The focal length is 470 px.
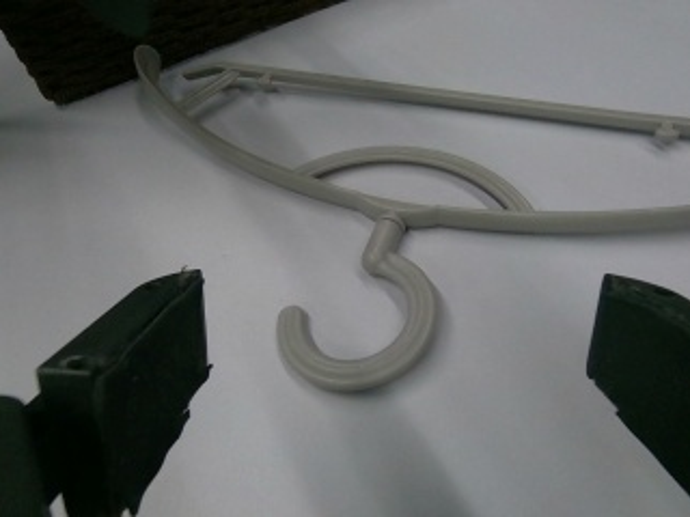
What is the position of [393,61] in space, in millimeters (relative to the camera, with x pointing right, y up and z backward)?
(33, 135, -320)

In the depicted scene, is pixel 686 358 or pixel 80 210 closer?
pixel 686 358

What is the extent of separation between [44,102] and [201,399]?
0.914ft

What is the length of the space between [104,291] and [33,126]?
0.175 metres

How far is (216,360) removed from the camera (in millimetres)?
191

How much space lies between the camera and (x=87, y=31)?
1.007 feet

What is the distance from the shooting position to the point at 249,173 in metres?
0.263

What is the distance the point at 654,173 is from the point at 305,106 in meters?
0.199

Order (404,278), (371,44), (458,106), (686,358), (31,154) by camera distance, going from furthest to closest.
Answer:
(371,44) > (31,154) > (458,106) > (404,278) > (686,358)

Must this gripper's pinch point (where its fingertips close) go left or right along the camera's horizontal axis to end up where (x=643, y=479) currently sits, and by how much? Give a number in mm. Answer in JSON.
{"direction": "right", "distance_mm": 84}

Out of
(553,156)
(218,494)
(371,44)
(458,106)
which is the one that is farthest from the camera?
(371,44)

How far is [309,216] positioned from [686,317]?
0.181m

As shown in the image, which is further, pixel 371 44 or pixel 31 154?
pixel 371 44

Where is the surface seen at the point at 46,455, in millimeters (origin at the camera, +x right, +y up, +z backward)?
(-40, -26, -62)

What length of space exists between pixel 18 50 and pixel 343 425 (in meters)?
0.312

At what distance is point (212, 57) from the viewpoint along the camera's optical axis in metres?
0.350

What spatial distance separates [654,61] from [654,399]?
292 mm

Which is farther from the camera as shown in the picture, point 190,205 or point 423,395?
point 190,205

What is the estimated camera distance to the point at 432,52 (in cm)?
32.1

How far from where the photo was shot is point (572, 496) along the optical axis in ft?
0.476

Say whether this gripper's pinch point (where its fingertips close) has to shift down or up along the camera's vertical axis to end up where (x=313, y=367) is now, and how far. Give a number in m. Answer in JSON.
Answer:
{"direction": "down", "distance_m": 0.035}

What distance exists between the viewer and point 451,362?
0.178 metres

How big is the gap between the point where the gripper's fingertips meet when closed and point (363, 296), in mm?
90

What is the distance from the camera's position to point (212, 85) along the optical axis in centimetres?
31.7

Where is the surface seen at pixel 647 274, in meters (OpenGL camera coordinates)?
(0.126, -0.007, -0.192)

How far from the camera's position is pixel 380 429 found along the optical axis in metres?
0.166

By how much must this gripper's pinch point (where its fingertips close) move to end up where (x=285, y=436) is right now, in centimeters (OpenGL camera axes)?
(-3.1, -5.7, -5.6)
